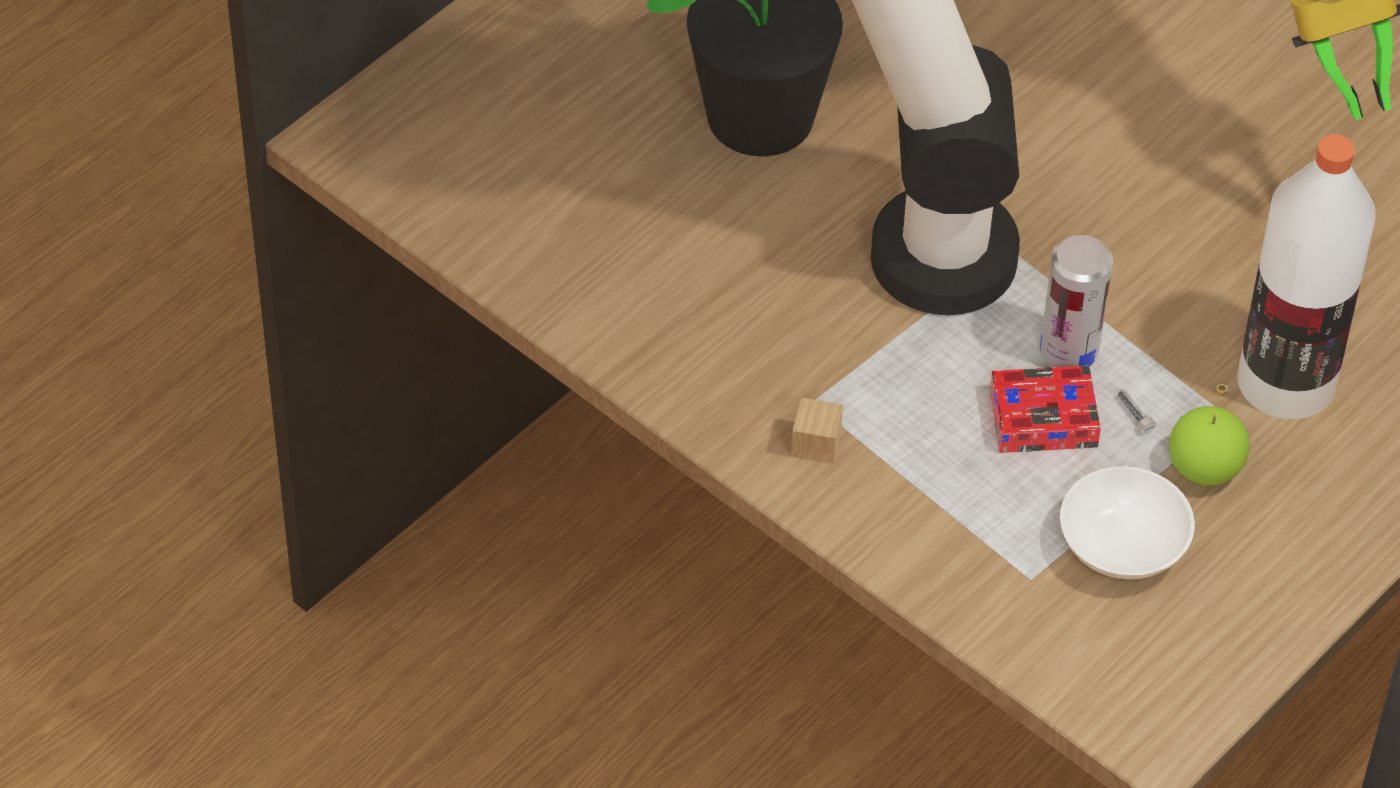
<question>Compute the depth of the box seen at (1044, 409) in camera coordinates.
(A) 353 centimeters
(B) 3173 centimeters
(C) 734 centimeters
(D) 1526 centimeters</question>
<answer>A</answer>
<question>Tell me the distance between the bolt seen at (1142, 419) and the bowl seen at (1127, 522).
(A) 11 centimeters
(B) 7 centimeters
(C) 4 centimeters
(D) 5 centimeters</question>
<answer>A</answer>
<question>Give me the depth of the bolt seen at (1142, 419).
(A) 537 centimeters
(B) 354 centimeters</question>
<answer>B</answer>
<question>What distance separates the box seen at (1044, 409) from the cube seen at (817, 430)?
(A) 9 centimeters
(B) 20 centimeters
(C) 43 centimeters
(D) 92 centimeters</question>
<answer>B</answer>
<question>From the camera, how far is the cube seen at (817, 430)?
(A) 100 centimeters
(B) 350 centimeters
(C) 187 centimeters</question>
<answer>B</answer>
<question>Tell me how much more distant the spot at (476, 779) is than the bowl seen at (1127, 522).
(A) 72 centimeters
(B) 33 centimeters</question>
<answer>A</answer>
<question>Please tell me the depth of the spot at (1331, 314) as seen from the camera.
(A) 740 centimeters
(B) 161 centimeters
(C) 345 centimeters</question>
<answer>C</answer>
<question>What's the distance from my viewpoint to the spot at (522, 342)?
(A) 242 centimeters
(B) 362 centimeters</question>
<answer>B</answer>
